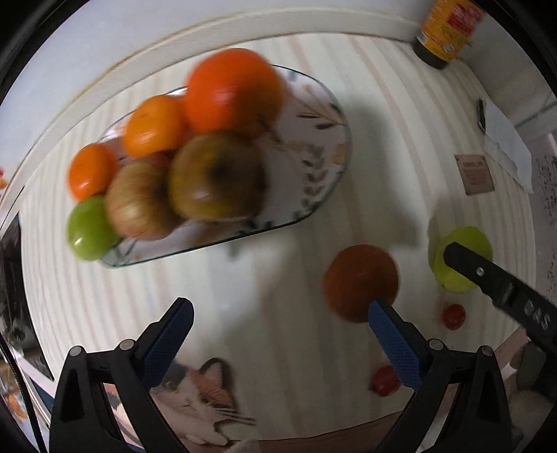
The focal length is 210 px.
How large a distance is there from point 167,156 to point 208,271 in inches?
3.91

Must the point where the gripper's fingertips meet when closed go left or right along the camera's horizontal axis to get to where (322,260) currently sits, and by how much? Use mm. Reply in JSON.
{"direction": "right", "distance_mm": 34}

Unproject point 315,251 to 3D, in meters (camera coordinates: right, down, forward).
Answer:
(0.028, 0.011, 0.168)

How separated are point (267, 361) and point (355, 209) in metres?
0.151

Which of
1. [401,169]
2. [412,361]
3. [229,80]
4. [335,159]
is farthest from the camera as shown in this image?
[401,169]

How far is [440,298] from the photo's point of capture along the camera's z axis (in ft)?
0.530

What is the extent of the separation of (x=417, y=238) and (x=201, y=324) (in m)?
0.208

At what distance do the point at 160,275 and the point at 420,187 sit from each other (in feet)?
0.841

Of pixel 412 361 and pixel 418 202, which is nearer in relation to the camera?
pixel 412 361

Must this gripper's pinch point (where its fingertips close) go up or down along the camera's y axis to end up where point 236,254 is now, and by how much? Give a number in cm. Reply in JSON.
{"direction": "up", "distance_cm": 2.0}

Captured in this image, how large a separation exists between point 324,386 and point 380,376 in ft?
0.173

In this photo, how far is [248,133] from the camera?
0.123m

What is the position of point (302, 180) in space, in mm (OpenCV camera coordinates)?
(17, -43, 159)

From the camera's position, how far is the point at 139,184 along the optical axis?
4.32 inches

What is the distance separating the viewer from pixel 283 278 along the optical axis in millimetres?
168

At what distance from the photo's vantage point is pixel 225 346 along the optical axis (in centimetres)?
16.7

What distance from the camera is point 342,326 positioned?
0.540 feet

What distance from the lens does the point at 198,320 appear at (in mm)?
169

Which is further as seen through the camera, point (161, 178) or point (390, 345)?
point (161, 178)

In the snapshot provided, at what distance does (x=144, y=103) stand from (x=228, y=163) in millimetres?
114

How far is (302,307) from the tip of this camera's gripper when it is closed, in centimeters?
4.7

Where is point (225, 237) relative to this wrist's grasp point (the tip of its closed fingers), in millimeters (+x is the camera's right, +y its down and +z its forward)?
(-38, -34, 14)

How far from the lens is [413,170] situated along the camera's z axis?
169 mm

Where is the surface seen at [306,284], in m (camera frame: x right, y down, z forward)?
(0.021, 0.038, 0.167)

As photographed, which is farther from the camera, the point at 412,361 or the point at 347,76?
the point at 347,76

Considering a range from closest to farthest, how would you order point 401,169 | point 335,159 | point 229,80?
point 229,80
point 335,159
point 401,169

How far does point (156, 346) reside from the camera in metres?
0.065
